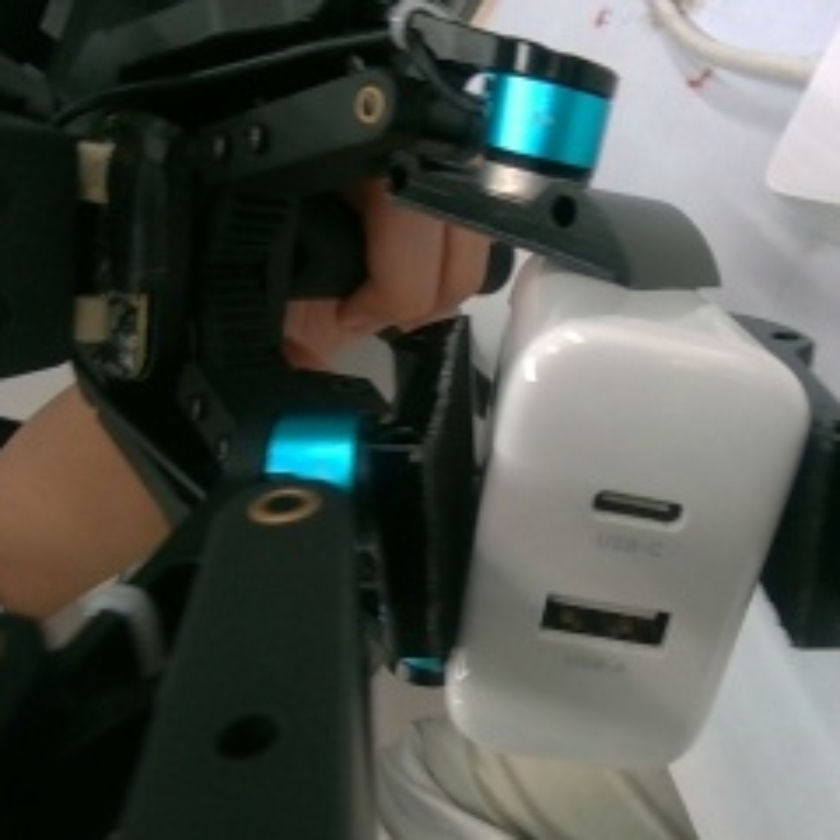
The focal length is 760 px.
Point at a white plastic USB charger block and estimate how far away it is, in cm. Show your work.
Location: (652, 411)
Opposite edges: (483, 498), (766, 548)
Apparent size = √((766 − 483)² + (548 − 498)²) = 287 px
Real size ≈ 2.7 cm
Depth = focal length × real size ÷ apparent size = 760 × 2.7 ÷ 287 = 7.1 cm
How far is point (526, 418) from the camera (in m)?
0.069
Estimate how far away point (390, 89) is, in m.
0.102
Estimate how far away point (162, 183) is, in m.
0.129
